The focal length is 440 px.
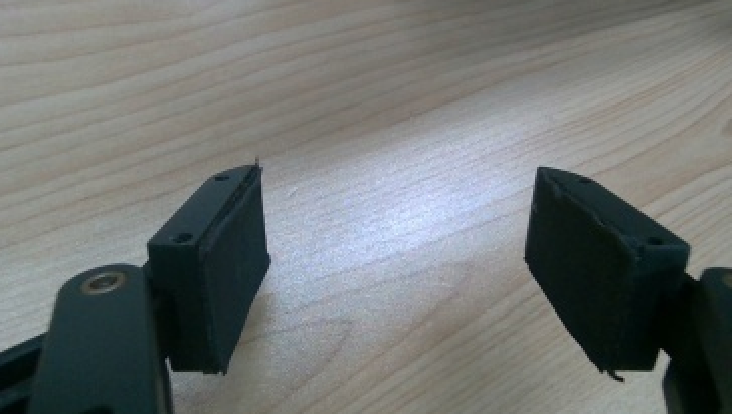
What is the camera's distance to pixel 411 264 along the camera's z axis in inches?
5.03

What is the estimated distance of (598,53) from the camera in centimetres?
18.9

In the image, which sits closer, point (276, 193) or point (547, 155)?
point (276, 193)

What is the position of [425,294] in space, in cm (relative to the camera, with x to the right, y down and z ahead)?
(1.7, 2.5, 12.4)

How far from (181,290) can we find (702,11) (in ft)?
0.912

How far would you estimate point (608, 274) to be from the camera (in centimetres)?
7.5

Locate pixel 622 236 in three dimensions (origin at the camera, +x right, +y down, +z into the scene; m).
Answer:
(0.043, 0.005, 0.072)

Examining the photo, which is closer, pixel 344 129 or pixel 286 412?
pixel 286 412

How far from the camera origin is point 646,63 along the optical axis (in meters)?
0.192

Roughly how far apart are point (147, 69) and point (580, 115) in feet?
0.517

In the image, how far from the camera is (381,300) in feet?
0.397

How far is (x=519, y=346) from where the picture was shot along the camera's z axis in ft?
0.399

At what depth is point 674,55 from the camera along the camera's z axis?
0.199m

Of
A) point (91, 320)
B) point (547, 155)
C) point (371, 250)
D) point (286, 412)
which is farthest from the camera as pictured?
point (547, 155)

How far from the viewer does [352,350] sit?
0.114 m

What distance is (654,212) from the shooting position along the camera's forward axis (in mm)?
153

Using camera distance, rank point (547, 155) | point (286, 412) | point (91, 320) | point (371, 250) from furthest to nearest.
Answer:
1. point (547, 155)
2. point (371, 250)
3. point (286, 412)
4. point (91, 320)

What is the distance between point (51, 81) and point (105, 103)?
0.018 metres

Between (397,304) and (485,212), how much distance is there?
44 millimetres

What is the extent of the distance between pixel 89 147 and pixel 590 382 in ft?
0.516

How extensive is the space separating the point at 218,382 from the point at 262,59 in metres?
0.106

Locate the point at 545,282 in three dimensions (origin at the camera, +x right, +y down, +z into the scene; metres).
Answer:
(0.040, 0.017, 0.097)

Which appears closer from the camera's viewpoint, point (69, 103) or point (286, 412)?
point (286, 412)
